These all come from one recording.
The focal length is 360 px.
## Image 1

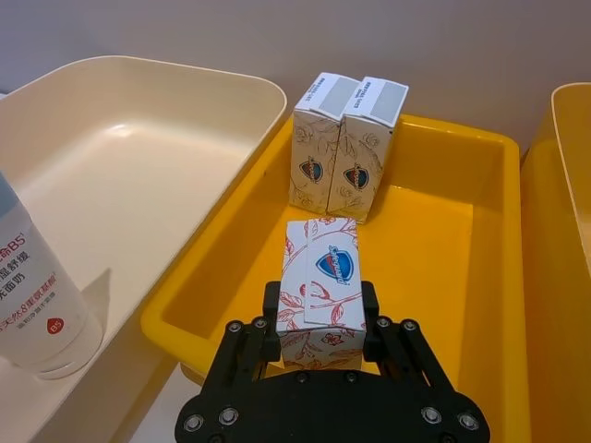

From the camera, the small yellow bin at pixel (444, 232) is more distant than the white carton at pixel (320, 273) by 6 inches.
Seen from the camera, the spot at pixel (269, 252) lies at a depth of 12 inches.
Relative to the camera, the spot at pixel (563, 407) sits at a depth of 5 inches.
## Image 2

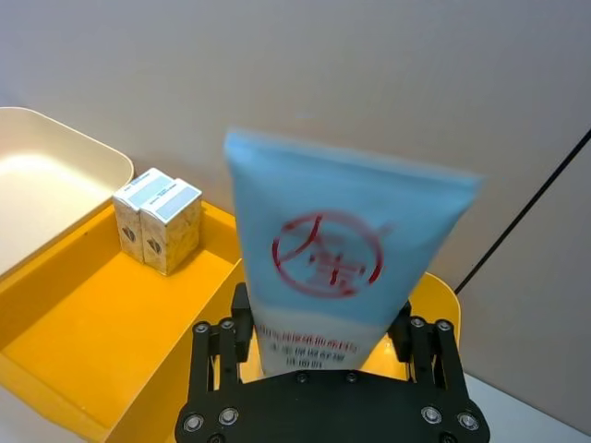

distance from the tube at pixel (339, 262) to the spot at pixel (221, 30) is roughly 10 inches
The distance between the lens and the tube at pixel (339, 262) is 4 inches.
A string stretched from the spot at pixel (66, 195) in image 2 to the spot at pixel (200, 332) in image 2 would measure 18 inches.
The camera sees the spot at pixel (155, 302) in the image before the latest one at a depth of 7 inches.
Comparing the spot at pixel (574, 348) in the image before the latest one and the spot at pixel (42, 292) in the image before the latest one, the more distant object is the spot at pixel (42, 292) in the image before the latest one.
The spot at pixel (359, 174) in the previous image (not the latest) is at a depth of 11 inches.
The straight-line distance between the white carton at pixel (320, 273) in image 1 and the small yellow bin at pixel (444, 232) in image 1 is 8 inches.
